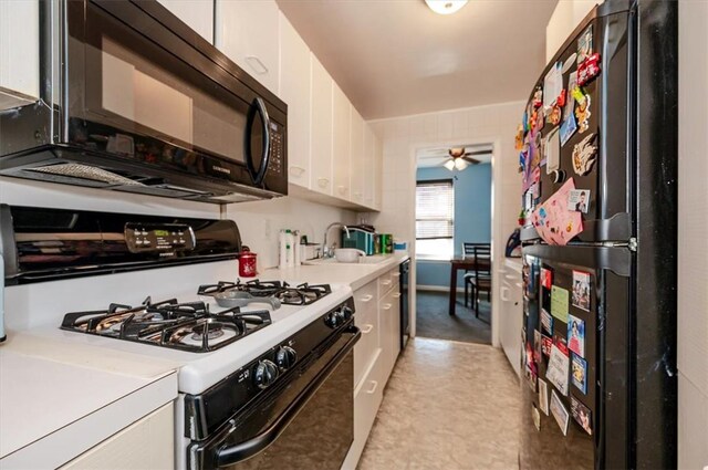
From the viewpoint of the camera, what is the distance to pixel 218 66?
88 centimetres

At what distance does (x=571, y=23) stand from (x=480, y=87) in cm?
158

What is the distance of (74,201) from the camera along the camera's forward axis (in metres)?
0.85

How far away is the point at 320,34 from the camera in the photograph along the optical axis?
192 centimetres

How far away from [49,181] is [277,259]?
45.4 inches

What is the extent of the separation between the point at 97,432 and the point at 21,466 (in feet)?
0.23

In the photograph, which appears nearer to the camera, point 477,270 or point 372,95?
point 372,95

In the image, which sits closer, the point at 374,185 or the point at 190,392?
the point at 190,392

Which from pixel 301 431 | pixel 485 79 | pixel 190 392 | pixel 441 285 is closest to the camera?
pixel 190 392

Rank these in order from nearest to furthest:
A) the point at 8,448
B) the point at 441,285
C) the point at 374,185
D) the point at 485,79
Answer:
1. the point at 8,448
2. the point at 485,79
3. the point at 374,185
4. the point at 441,285

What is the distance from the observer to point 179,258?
109cm

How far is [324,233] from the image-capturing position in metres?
2.59

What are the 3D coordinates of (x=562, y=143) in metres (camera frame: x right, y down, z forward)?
(0.59, -0.26, 0.87)

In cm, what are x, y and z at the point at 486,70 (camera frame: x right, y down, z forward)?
(100, -125, 233)

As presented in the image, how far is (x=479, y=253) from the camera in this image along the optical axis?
4.64m

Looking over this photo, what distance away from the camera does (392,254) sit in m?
2.80

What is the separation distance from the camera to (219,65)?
34.7 inches

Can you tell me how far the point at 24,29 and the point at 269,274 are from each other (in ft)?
3.81

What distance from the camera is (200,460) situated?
0.48 meters

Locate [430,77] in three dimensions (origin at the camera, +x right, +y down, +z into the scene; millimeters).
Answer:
(611, -1248, 2434)

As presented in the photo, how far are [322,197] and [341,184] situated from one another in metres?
0.16

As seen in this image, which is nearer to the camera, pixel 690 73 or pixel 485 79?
pixel 690 73

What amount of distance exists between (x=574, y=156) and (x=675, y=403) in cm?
62
